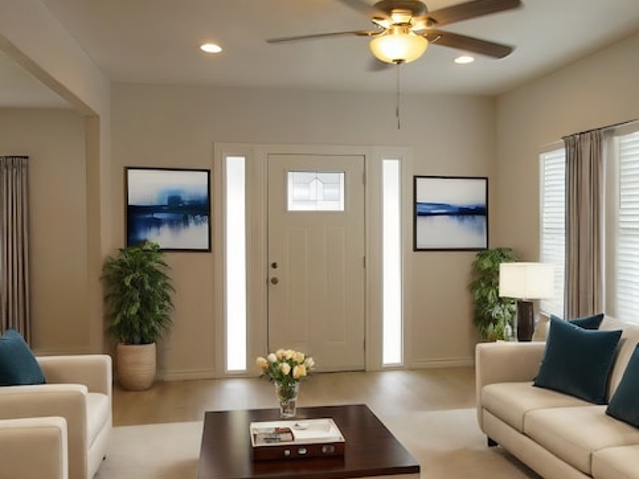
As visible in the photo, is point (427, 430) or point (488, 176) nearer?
point (427, 430)

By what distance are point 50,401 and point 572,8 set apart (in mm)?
3617

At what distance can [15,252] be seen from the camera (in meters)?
7.02

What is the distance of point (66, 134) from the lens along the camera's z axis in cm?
716

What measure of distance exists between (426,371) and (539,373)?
8.47ft

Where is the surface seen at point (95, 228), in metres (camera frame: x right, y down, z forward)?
(-1.88, -0.09, 5.60)

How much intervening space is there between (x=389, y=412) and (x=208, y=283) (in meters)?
2.20

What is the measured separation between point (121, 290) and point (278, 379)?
2824 millimetres

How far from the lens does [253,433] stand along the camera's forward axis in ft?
10.2

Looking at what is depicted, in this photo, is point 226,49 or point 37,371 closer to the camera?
point 37,371

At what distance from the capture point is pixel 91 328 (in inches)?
224

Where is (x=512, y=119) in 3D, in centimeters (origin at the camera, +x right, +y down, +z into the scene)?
(187, -116, 622)

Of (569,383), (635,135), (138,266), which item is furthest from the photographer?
(138,266)

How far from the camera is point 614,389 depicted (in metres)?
3.47

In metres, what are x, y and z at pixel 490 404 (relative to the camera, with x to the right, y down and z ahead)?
(1.04, 1.01, 3.93)

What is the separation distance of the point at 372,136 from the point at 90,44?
9.01 ft

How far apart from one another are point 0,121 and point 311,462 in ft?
19.0

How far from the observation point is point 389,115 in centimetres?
644

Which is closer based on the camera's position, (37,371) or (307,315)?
(37,371)

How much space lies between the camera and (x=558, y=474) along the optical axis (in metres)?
3.09

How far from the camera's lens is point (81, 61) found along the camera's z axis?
4.88m

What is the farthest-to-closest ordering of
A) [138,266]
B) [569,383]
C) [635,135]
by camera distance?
[138,266] → [635,135] → [569,383]

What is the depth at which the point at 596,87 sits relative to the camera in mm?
4777
